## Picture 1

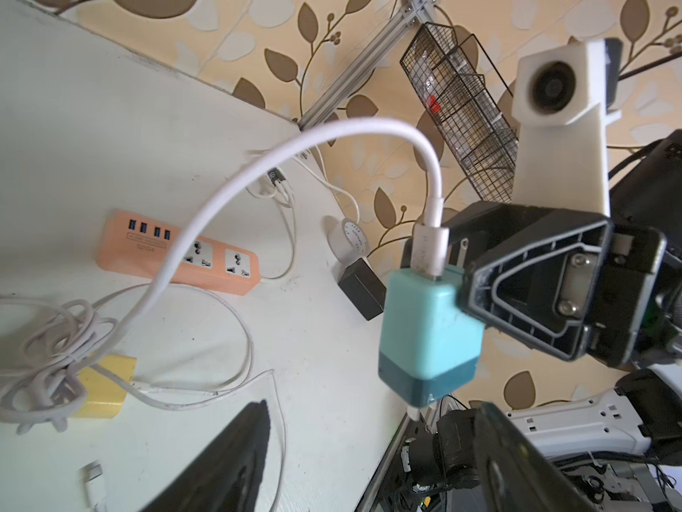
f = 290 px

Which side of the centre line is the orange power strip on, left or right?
left

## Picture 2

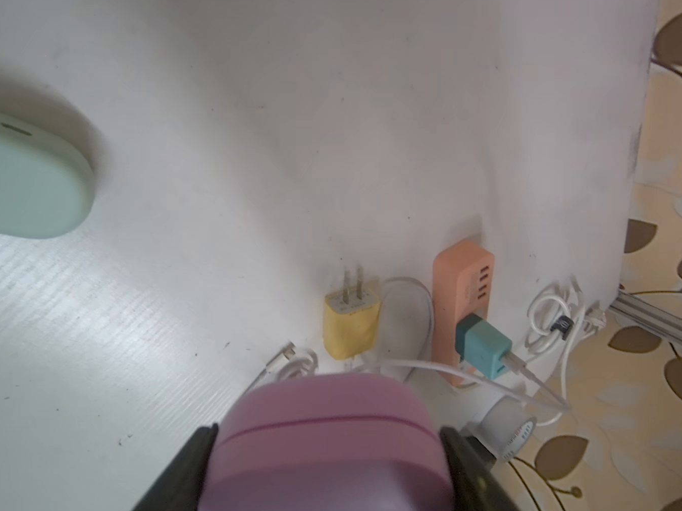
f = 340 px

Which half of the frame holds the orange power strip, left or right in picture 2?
right

